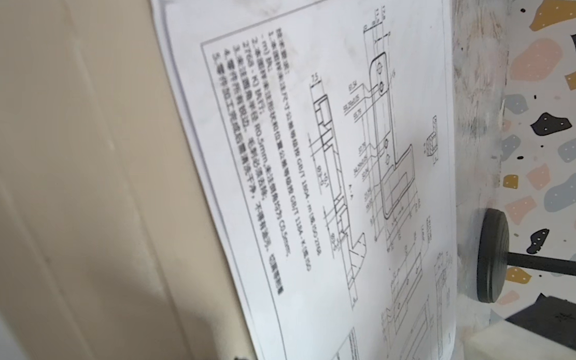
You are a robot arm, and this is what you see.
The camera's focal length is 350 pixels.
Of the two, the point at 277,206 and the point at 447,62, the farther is the point at 447,62.
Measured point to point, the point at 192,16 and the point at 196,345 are 7.7 cm apart.
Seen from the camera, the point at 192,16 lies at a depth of 8.0 cm.
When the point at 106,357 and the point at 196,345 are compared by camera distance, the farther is the point at 196,345.
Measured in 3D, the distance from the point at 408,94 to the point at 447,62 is 8.9 cm.
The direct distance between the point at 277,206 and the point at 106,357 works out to 6.4 cm.
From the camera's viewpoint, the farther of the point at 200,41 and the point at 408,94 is the point at 408,94.
